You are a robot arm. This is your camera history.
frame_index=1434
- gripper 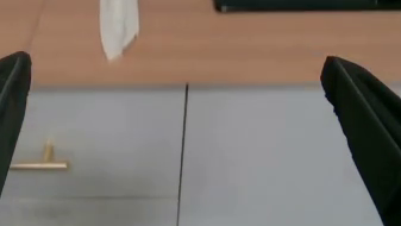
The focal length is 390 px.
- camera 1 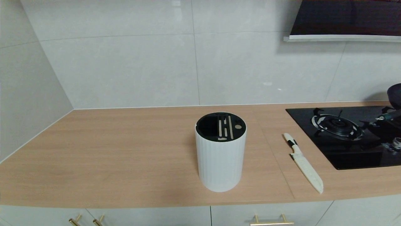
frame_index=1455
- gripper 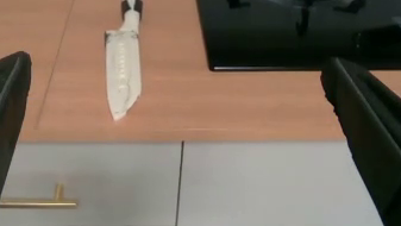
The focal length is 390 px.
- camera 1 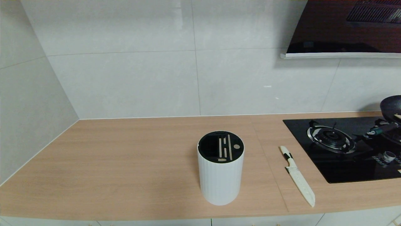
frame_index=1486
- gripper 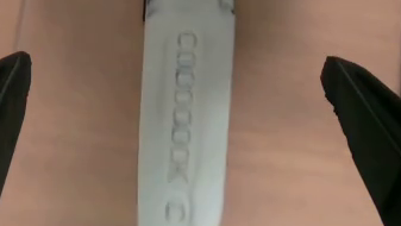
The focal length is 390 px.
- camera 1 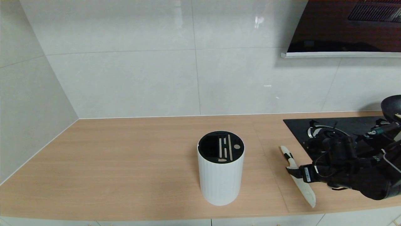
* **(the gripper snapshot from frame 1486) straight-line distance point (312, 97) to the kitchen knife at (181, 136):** 7.2 centimeters
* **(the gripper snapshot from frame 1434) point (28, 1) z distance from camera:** 39.5 centimeters
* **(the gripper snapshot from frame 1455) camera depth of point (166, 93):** 43.2 centimeters
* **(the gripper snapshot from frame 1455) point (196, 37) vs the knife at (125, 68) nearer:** the knife at (125, 68)
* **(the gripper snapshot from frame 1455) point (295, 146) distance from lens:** 43.5 centimeters
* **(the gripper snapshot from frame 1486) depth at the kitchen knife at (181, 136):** 18.7 centimeters
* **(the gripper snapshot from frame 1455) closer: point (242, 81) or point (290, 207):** point (242, 81)
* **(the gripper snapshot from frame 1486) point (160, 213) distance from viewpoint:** 18.6 centimeters
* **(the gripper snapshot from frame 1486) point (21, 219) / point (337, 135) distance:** 16.4 centimeters
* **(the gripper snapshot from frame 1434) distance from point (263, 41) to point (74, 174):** 27.1 centimeters
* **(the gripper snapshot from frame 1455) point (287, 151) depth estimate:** 44.3 centimeters
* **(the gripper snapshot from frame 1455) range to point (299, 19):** 55.2 centimeters
